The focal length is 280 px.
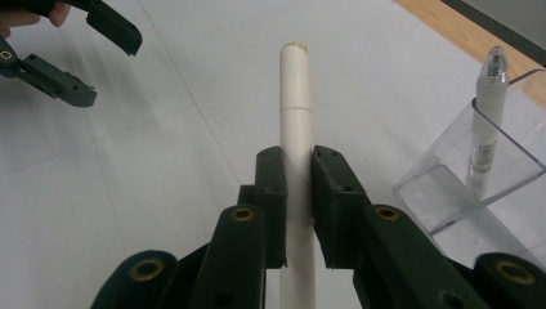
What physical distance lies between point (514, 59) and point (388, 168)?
0.271 m

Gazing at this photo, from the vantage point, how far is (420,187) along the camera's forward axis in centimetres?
19.5

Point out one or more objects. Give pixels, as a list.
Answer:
- clear cap [496,63]

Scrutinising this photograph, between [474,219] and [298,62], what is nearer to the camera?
[298,62]

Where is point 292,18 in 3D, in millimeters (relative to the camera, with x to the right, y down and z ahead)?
(25, -165, 340)

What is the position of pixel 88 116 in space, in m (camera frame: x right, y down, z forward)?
(-0.166, -0.034, 0.250)

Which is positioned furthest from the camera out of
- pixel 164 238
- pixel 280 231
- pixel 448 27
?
pixel 448 27

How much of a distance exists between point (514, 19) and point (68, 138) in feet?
5.851

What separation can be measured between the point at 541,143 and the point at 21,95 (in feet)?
1.338

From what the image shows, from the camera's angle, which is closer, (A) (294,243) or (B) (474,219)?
(A) (294,243)

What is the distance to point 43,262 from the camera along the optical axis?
18.5 centimetres

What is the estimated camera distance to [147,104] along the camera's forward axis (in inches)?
10.26

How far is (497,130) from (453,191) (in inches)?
2.01

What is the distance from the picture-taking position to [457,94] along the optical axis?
11.15 inches

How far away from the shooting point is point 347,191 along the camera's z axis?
7.0 cm

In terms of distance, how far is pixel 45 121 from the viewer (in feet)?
0.802

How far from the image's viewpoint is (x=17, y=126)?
0.240 meters

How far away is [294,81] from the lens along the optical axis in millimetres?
90
